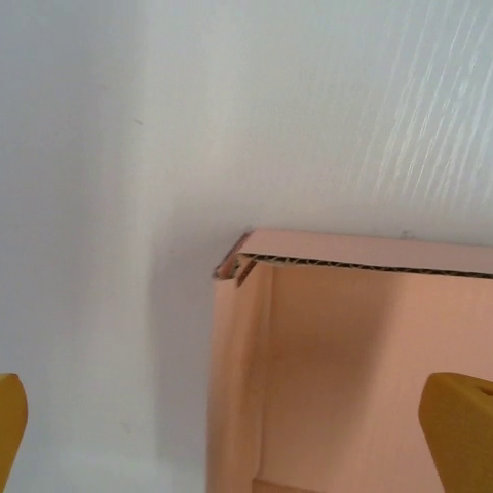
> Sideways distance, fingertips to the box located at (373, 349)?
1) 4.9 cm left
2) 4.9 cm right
2
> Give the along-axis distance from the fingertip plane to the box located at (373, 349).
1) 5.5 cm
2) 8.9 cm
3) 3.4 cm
3
